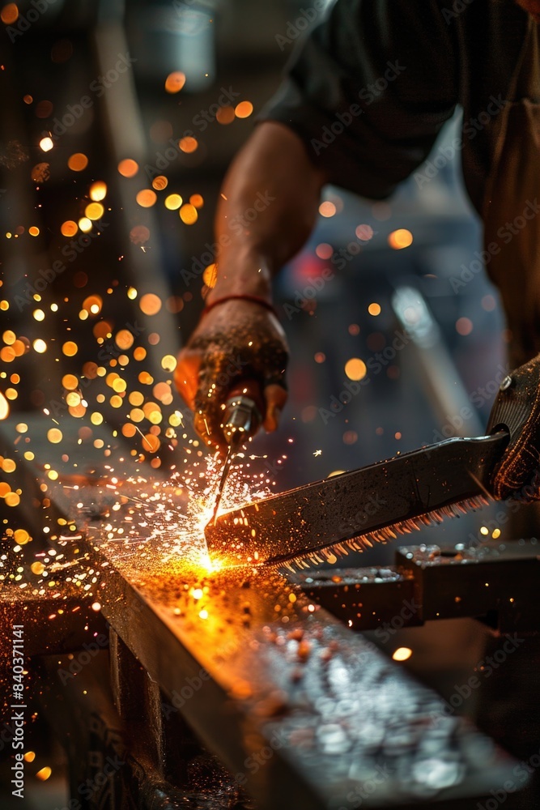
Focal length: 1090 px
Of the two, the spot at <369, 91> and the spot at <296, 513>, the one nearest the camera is the spot at <296, 513>.
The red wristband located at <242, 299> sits 46 inches from the camera.
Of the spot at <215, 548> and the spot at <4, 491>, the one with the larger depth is the spot at <4, 491>.
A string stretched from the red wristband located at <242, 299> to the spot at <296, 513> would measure 14 inches.
